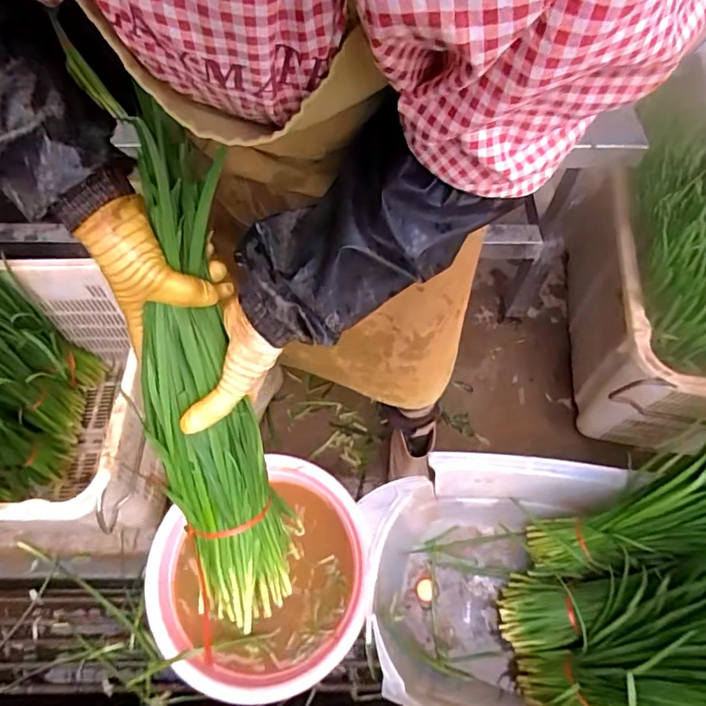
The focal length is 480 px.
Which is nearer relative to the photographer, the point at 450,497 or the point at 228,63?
the point at 228,63

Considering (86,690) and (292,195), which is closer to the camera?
(292,195)

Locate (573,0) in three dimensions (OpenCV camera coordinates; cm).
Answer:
(7.2, -11.5, 15.5)

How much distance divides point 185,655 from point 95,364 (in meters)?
0.668

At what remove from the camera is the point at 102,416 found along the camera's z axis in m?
1.109

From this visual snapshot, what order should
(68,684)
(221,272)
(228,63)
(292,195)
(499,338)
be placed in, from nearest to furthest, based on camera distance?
(228,63) < (221,272) < (292,195) < (68,684) < (499,338)

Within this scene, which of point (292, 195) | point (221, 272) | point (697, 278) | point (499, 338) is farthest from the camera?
point (499, 338)

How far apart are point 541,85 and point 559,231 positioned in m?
0.876

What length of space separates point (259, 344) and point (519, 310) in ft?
3.087

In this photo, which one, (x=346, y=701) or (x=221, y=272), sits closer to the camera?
(x=221, y=272)

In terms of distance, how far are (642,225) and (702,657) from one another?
2.268 feet

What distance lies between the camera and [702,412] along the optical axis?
804 mm

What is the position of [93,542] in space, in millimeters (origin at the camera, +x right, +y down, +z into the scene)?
(-546, 399, 1003)

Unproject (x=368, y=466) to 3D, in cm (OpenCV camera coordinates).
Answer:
(3.4, 25.2, 105.5)

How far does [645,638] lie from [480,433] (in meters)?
0.481

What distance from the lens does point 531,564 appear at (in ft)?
3.102

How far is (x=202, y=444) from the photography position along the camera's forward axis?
0.435m

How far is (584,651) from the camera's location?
2.541 ft

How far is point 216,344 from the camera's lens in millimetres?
428

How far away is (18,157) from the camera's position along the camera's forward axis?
34.4cm

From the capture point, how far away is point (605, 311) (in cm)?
98.2

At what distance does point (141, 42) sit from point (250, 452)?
1.105 feet

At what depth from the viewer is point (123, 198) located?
37.2cm
